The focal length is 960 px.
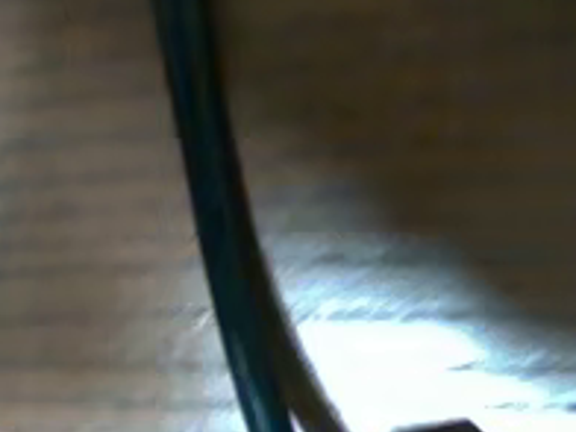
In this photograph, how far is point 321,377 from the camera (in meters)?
0.10

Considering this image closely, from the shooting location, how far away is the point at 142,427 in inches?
4.13

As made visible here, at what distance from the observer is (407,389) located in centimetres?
9.5

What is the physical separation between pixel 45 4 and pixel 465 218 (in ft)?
0.15

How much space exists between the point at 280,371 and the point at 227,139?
0.03m

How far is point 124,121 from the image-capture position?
0.306 feet

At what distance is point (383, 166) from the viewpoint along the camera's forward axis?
0.290 feet

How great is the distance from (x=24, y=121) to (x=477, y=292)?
1.88 inches

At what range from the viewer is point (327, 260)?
3.66 inches

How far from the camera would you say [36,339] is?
105 mm

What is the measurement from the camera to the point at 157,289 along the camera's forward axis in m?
0.10

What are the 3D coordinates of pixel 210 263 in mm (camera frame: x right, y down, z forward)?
(-8, 5, 95)

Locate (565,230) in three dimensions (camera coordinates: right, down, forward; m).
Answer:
(0.025, 0.001, 0.086)

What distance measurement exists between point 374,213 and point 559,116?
0.02 m

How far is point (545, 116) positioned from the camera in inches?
3.29

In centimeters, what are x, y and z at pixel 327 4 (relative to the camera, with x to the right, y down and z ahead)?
(0.3, -1.8, 8.5)
